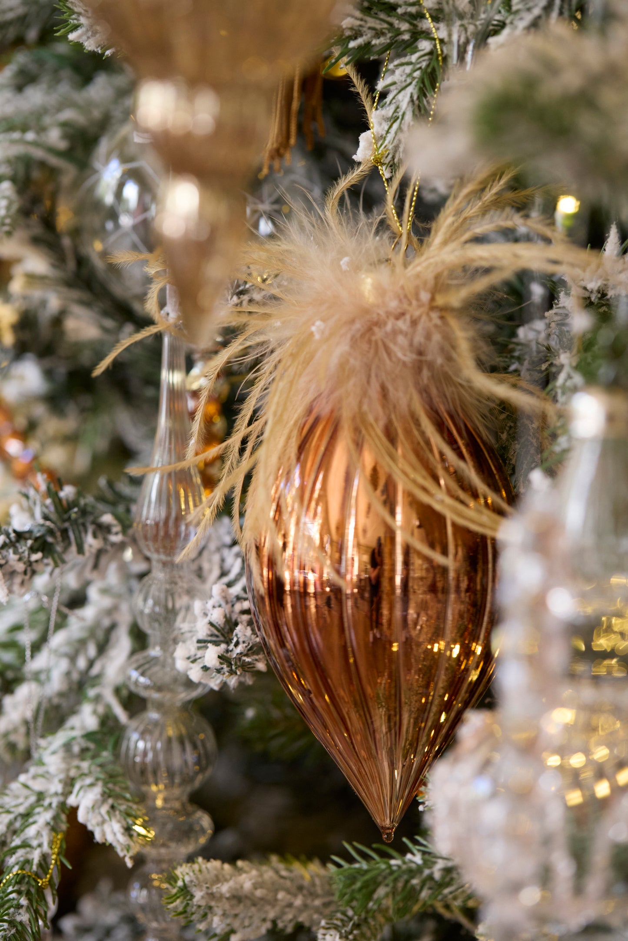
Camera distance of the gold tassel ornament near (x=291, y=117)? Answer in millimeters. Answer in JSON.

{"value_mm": 344}

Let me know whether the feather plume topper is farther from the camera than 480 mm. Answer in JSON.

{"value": false}

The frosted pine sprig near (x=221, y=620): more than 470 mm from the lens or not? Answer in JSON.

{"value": false}

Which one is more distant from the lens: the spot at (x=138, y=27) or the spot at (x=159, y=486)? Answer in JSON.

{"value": "spot at (x=159, y=486)"}

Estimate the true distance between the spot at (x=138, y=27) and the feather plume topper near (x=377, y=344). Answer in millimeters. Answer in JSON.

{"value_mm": 90}

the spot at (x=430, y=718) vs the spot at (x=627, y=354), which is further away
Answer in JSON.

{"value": "spot at (x=430, y=718)"}

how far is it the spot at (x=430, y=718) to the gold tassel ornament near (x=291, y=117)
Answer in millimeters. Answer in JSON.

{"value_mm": 195}

